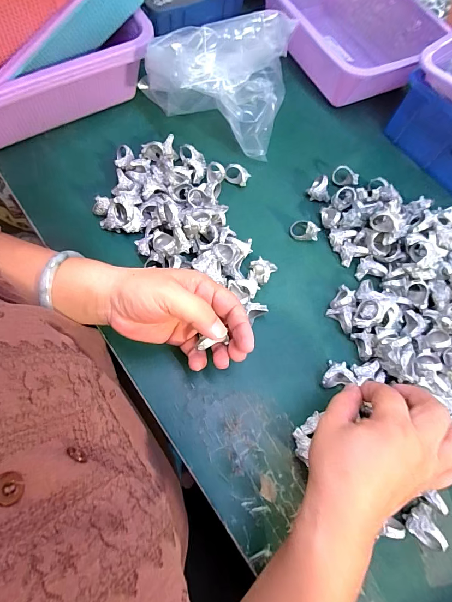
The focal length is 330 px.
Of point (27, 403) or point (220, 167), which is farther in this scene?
point (220, 167)

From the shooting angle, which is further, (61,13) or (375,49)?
(375,49)

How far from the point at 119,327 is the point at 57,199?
0.222m

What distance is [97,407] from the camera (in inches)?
8.43

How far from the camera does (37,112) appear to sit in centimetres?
36.2

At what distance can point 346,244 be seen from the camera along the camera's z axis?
39.5 centimetres

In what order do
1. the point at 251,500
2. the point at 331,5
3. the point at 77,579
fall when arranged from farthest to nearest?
the point at 331,5 > the point at 251,500 > the point at 77,579

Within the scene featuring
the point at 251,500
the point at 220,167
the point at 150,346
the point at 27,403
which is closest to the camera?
the point at 27,403

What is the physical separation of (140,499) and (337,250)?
0.328m

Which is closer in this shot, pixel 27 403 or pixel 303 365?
pixel 27 403

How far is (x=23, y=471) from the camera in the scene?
153 millimetres

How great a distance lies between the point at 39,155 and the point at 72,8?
16.1 cm

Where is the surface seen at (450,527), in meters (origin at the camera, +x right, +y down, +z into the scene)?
(0.195, 0.200, 0.313)

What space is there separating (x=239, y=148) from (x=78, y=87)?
0.208 meters

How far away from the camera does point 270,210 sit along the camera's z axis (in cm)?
41.8

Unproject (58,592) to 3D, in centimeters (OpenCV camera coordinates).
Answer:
(-7.0, 12.0, 13.1)

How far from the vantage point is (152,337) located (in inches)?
11.04

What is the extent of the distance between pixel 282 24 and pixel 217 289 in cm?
34.3

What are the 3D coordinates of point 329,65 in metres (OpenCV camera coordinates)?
(0.134, -0.318, 0.443)

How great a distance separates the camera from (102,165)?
0.402 metres

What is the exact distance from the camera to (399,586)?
11.53 inches

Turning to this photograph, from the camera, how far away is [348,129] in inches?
19.31

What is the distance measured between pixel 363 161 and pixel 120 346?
415 mm
